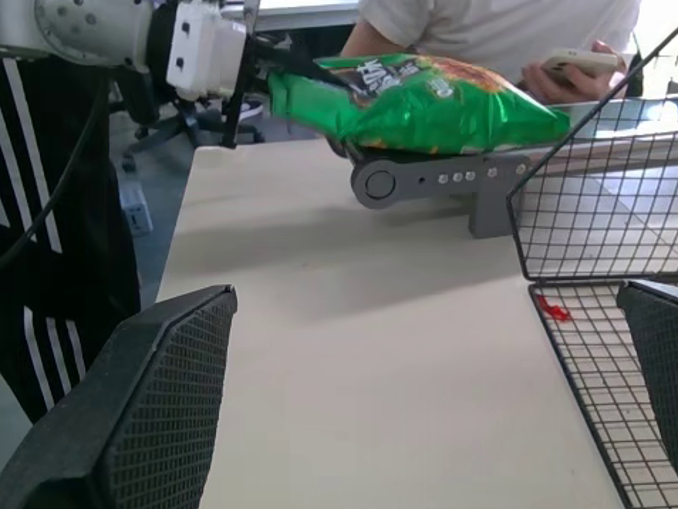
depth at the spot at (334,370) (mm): 318
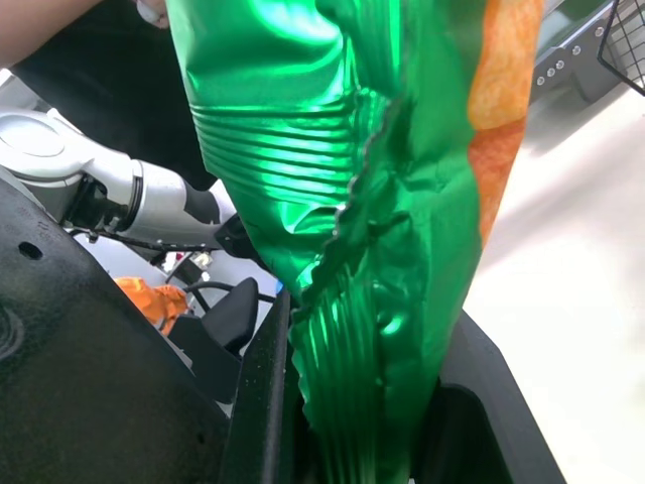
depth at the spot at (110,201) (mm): 300
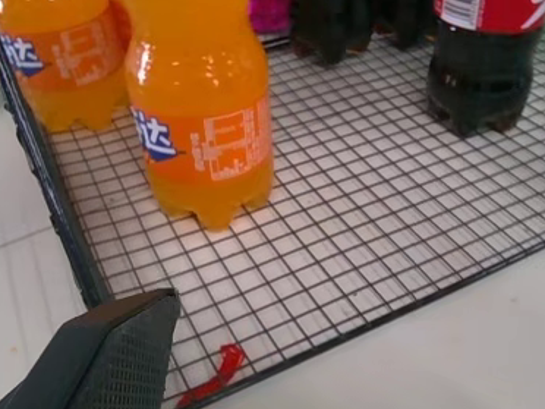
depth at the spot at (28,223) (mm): 286
